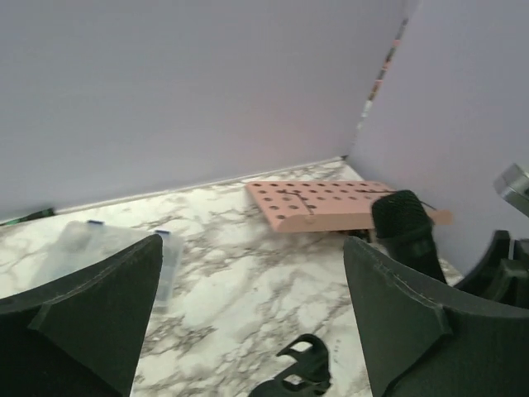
Operator: State the lateral offset of the black microphone at (x=401, y=219) with respect to the gripper tips. (in mm) Tell me briefly.
Robot: Estimate: 117 millimetres to the right.
Operator: Ignoring left-right and up-down, how far ahead of the fingers along the approach axis is the black microphone at (x=401, y=219) in mm? Tell me briefly.
Robot: About 79 millimetres, forward only.
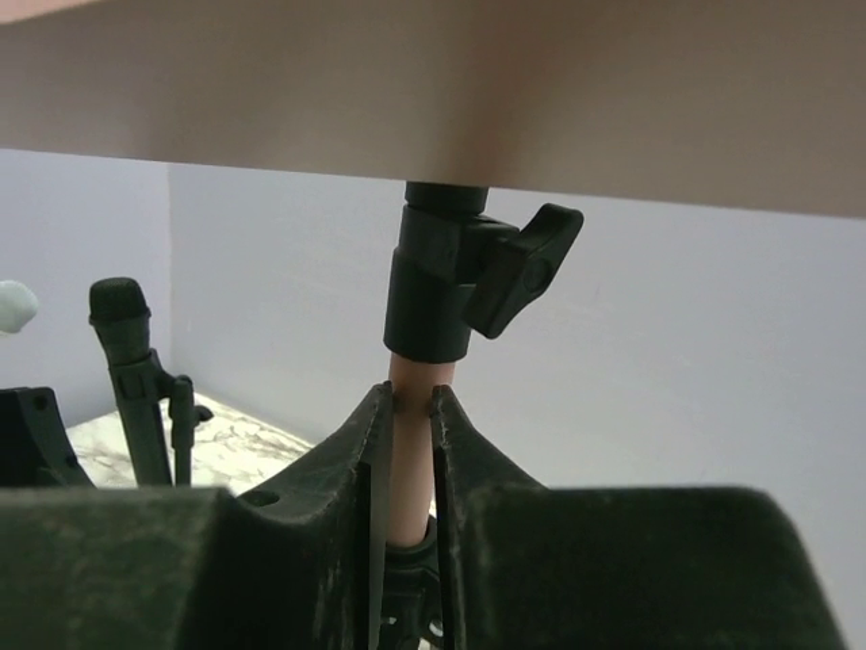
Operator: State the lateral offset of the black clamp knob at (x=524, y=260) with respect to the gripper tips. (in mm) Tell me briefly.
Robot: Estimate: 29 millimetres to the right.
Operator: Ignoring left-right and up-down, how far ahead of the fingers along the approach axis is the black microphone at (x=118, y=308) in mm? Tell me briefly.
Robot: About 233 millimetres, forward only.
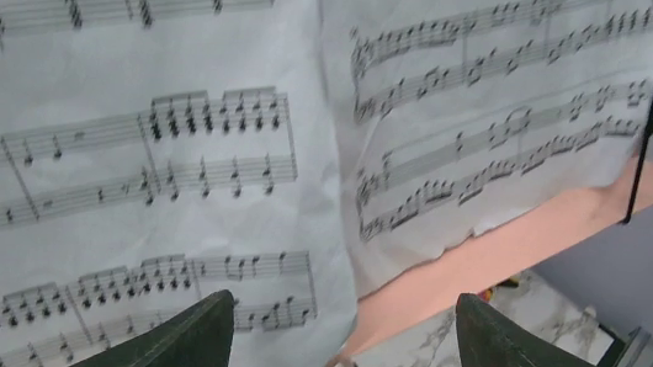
Operator: State the lateral offset of the page at (x=489, y=64) with respect to the gripper tips. (in mm) Tell me briefly.
Robot: Estimate: 59 millimetres to the right.
Operator: Ignoring left-right and up-down, how far ahead of the fingers along the approach axis is the page at (x=489, y=64) in mm? Tell me briefly.
Robot: About 107 millimetres, forward only.
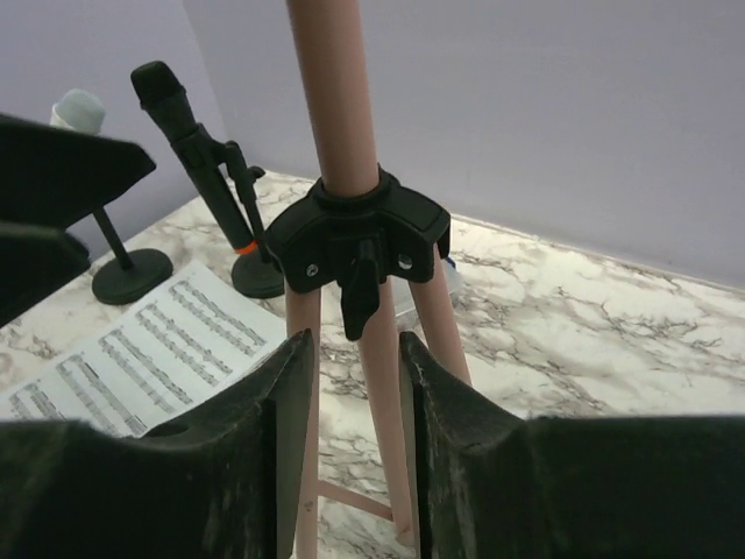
Operator: State the lateral offset of the black microphone at (x=161, y=93) with respect to the gripper tips. (in mm) Tell me briefly.
Robot: Estimate: 213 millimetres to the left.
Operator: Ignoring left-right and up-down, how far ahead of the fingers along the approach axis is the black leg hub at (x=357, y=241) in mm? Tell me briefly.
Robot: About 23 millimetres, forward only.
